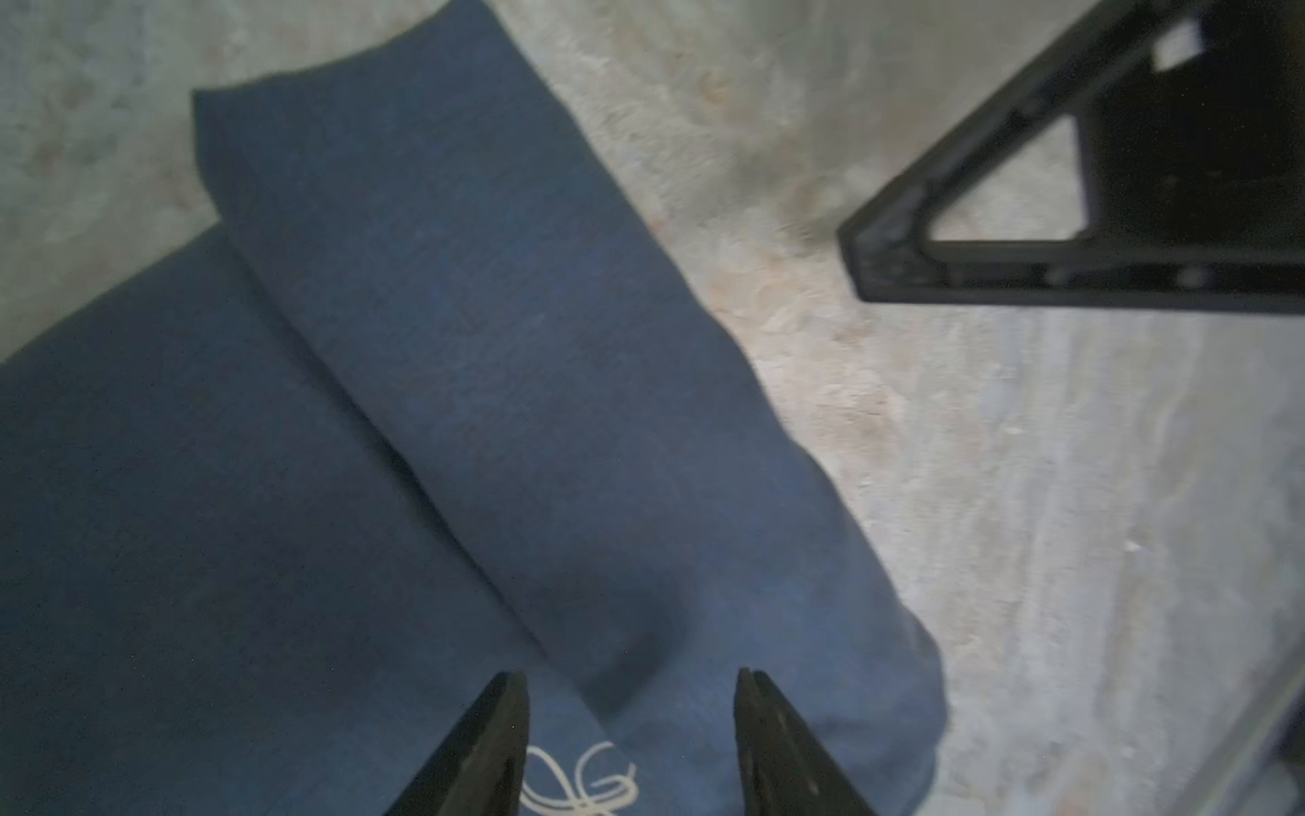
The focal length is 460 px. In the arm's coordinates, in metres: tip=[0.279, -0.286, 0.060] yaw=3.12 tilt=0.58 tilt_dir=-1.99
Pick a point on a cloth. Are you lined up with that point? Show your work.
Cloth: at (478, 358)
Spot straight below the gripper: (603, 603)
Offset right in the picture ≈ -0.036 m
Offset up in the picture ≈ 0.066 m
Picture right, in the arm's axes = (cos(yaw), sin(yaw)) = (cos(3.12), sin(3.12)) = (-1.000, 0.022)
Picture up, in the arm's axes = (-sin(yaw), cos(yaw)) = (-0.022, -1.000)
Move = offset right × picture right + offset up × picture up = -0.036 × (-1.000, 0.022) + 0.066 × (-0.022, -1.000) = (0.035, -0.067) m
New position = tip + move = (0.279, -0.286) + (0.035, -0.067) = (0.314, -0.353) m
Length of the move = √(0.035² + (-0.067)²) = 0.076 m
Lined up (within 0.02 m)? 0.076 ≥ 0.02, so no
